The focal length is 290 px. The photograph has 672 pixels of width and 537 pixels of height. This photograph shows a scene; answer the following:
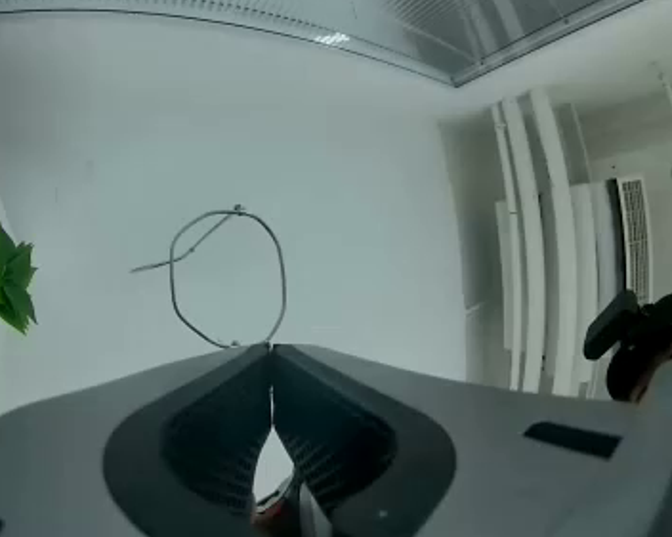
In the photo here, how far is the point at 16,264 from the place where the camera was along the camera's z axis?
0.315 meters

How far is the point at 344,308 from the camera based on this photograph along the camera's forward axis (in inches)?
42.09

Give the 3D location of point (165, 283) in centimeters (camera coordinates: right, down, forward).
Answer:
(-46.3, 5.8, 71.3)

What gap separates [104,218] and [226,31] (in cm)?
58.9

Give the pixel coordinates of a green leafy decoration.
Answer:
(10, 276)

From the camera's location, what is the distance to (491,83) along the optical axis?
1.024 meters

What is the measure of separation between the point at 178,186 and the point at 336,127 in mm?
642

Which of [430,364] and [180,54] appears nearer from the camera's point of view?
[180,54]

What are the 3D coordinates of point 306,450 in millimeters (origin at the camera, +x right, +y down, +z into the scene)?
(-9, 67, 102)

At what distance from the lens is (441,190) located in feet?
4.658

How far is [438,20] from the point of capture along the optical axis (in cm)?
64.5

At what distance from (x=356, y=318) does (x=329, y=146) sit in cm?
65.0

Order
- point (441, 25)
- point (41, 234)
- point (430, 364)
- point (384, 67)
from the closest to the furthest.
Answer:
point (41, 234) → point (441, 25) → point (384, 67) → point (430, 364)

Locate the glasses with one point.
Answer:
[237,209]

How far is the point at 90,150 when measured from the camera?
555mm

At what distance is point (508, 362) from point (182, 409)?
2.157m

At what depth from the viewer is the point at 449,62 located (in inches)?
36.07

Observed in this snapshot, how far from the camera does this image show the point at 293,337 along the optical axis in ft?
3.119

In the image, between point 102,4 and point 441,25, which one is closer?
point 102,4
